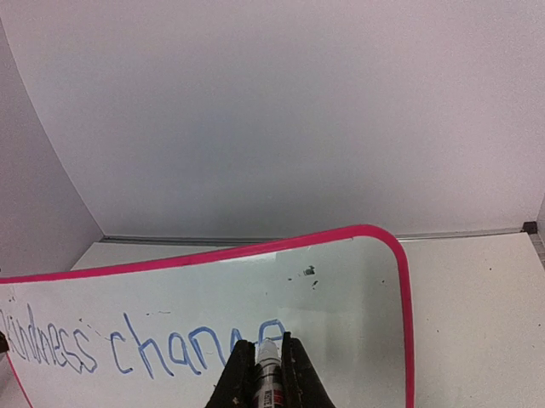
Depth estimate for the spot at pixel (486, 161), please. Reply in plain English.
The depth of the spot at pixel (486, 161) is 38.0 centimeters.
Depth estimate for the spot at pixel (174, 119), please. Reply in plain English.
The depth of the spot at pixel (174, 119) is 51.9 centimeters.
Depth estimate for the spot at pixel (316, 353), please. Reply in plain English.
The depth of the spot at pixel (316, 353) is 16.9 centimeters.
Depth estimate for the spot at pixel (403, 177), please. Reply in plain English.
The depth of the spot at pixel (403, 177) is 45.2 centimeters.
